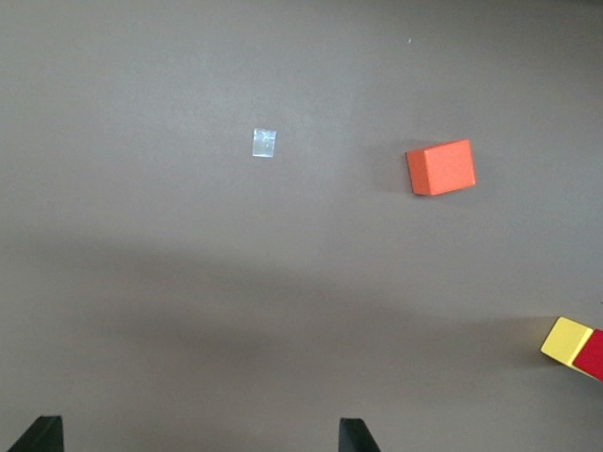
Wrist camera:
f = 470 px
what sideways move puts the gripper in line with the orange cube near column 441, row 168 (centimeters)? 23.1 to the right
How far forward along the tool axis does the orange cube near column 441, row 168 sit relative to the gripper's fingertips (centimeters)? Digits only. 34.1
